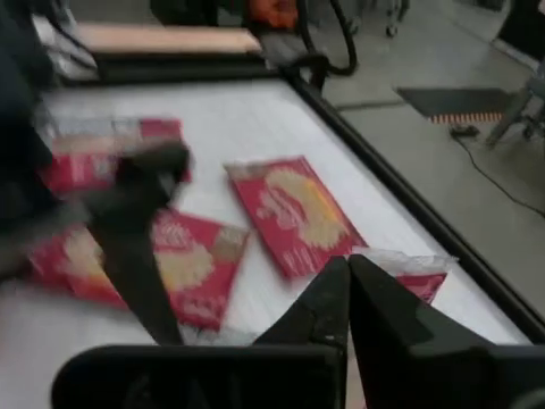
I want to know how far the spot at (x=165, y=226) is from the camera. Round it. Spell it out.
Thirty-three centimetres
Roughly how far is the spot at (x=136, y=64) from the spot at (x=97, y=32) in the actual scene? Round it. Spell it out.
Eleven centimetres
Say whether the spot at (x=217, y=176) is located less than 60 centimetres from the camera that shot this.
Yes
